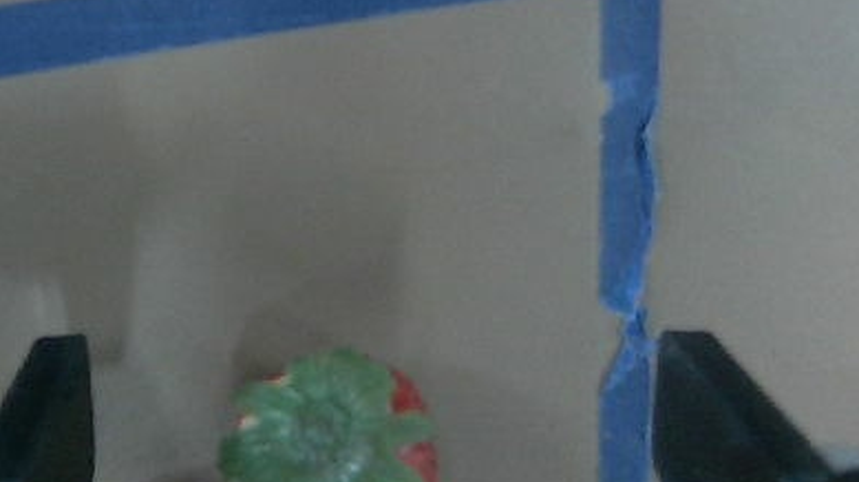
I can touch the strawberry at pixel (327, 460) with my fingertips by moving 0.7 centimeters left, 0.4 centimeters down and 1.9 centimeters back.
